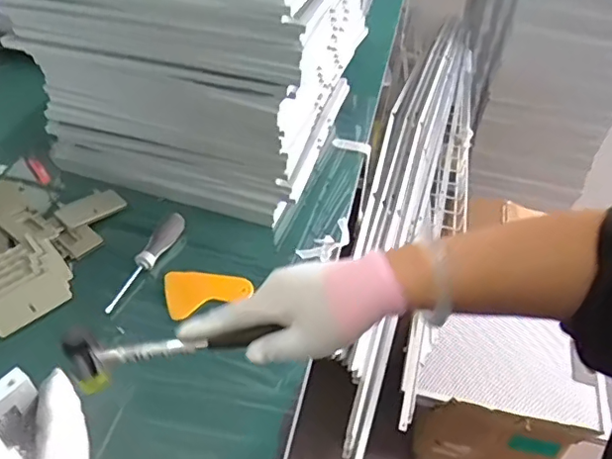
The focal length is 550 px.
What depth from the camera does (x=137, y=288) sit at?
0.67 meters

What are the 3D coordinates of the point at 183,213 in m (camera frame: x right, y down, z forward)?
(-0.174, -0.023, 0.788)

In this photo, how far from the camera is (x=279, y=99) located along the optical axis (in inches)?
22.63

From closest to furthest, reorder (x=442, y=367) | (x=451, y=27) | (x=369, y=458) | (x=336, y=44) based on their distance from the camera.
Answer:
(x=336, y=44) → (x=442, y=367) → (x=369, y=458) → (x=451, y=27)

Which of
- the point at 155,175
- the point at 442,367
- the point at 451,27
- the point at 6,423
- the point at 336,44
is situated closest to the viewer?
the point at 6,423

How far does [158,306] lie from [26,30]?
13.42 inches

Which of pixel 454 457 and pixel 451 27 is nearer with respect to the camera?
pixel 454 457

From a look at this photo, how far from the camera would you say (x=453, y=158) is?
46.48 inches

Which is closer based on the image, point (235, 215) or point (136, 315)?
point (136, 315)

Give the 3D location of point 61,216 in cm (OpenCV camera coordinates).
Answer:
(-31.8, -1.7, 72.0)

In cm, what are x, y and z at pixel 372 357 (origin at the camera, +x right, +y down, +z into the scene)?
(9.5, 18.2, 78.3)

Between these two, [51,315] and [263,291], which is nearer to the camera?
[263,291]

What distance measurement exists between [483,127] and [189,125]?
1.18 m

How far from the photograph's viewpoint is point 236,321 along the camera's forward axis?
0.43m

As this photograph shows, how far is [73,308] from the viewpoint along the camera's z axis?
0.64 metres

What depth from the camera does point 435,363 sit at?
2.844 feet

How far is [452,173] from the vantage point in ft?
3.77

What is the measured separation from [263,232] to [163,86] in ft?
0.78

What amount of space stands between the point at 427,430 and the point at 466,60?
36.89 inches

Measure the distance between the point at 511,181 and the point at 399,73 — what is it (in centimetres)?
54.4

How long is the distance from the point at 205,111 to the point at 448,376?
1.839ft

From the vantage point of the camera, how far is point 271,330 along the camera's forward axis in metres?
0.44

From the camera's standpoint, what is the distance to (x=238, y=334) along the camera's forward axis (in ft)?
1.46
